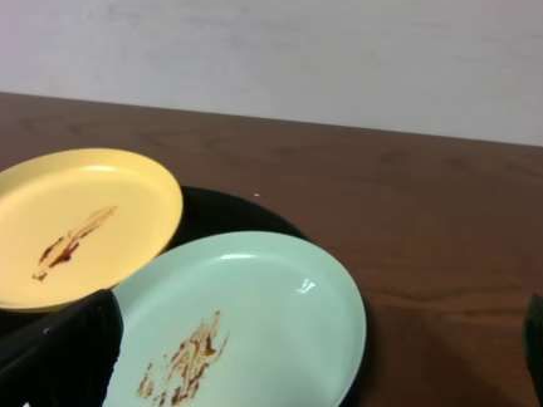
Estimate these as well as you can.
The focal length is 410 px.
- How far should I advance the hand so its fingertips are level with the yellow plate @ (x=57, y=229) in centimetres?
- 22.3 cm.
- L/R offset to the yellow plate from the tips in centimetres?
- Left: 22.3 cm.
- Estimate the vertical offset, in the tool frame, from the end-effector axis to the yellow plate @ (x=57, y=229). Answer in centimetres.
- Down: 11.1 cm.
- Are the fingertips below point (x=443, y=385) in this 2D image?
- No.
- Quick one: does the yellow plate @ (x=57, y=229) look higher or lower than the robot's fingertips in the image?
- Higher.
